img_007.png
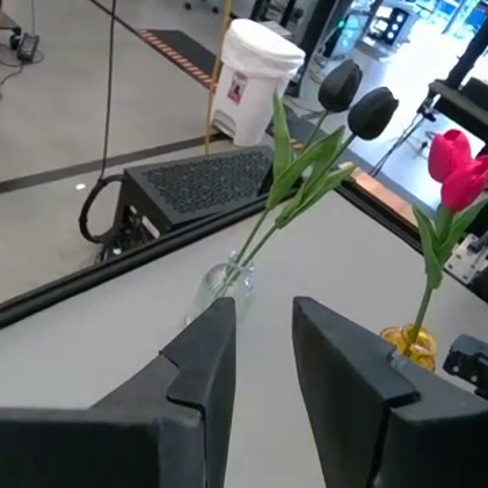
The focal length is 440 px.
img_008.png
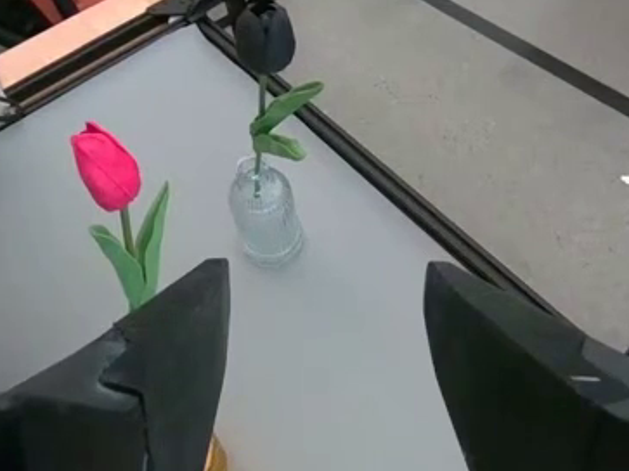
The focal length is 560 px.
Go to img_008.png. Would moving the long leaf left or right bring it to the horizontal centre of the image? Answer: right
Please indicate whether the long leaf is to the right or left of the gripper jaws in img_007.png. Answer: right
